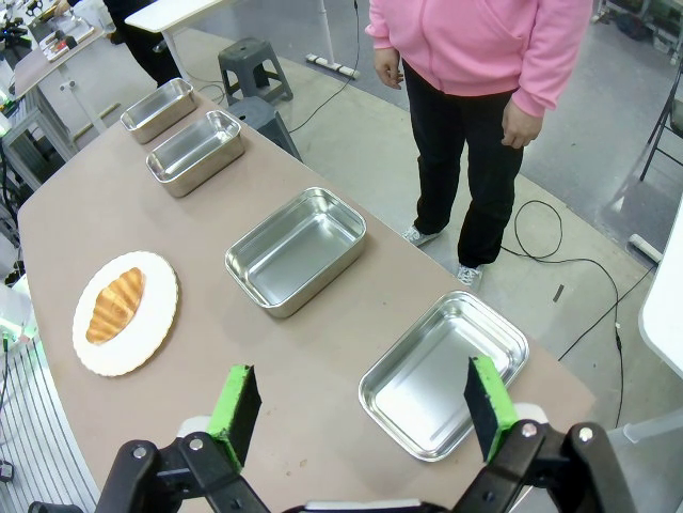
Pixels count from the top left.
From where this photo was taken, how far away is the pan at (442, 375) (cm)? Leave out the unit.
45.4
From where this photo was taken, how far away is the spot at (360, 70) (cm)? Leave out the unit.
237.6
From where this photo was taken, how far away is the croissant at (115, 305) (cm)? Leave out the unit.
53.0
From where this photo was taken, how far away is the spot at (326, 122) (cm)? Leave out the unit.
212.0
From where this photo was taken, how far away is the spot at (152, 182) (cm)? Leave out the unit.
72.7
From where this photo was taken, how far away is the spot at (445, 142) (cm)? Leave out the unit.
110.0
